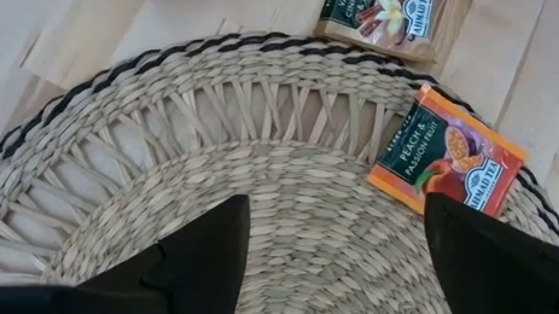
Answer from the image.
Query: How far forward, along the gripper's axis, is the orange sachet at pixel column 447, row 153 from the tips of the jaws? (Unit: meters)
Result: 0.109 m
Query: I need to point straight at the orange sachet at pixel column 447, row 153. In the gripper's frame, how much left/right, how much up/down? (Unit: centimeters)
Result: 7.0 cm to the right and 2.4 cm down
